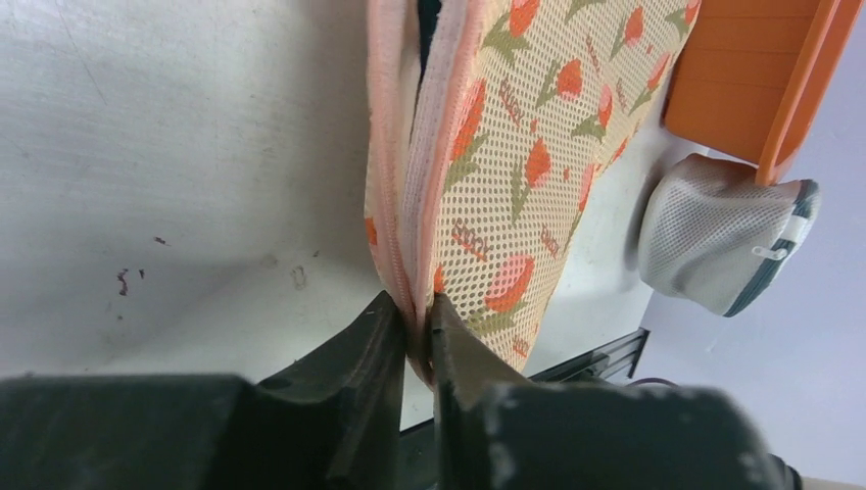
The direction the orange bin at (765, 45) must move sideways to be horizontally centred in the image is left.
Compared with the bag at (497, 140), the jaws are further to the left in the image.
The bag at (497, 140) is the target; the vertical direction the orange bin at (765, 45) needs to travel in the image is down.
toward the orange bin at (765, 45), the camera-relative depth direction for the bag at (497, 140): farther
